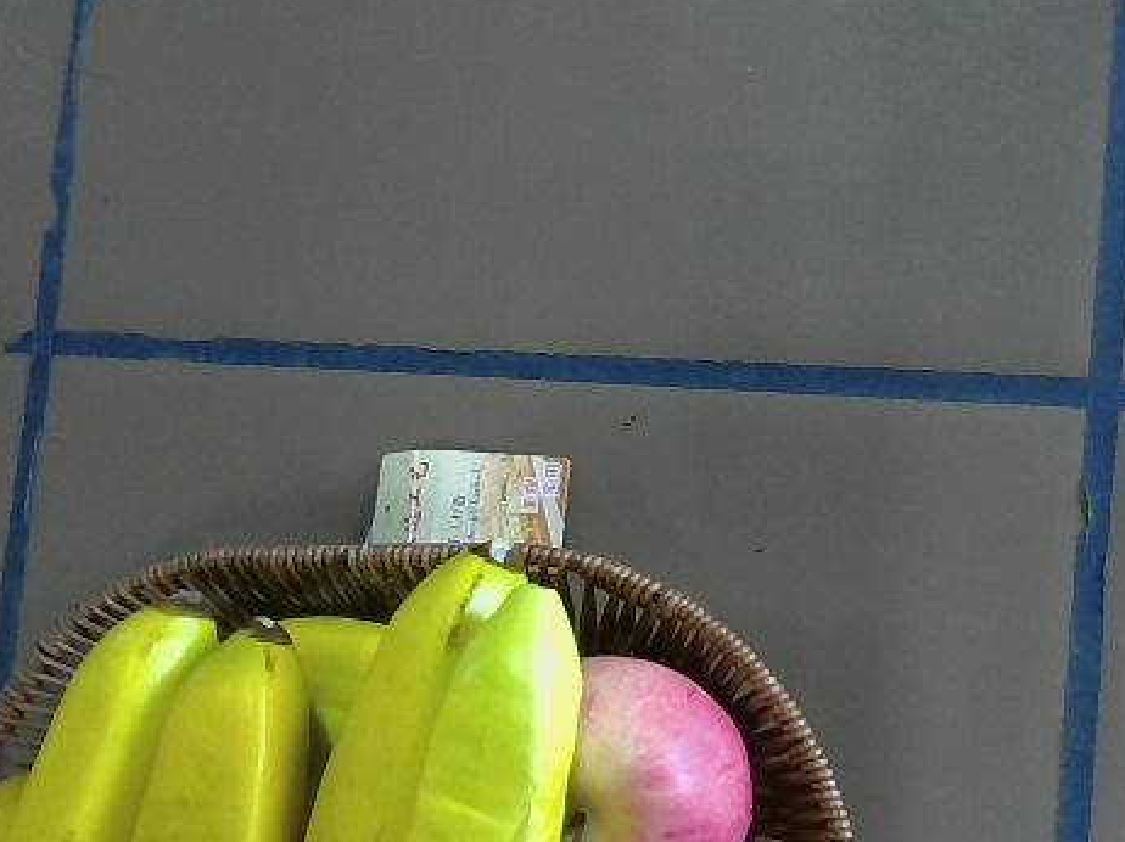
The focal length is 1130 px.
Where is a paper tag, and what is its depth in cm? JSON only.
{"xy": [439, 497], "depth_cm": 39.9}
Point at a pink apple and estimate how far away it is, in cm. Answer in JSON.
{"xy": [661, 765], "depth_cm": 30.5}
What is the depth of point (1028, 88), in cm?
38.1
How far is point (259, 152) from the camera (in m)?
0.43
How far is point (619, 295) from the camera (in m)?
0.40
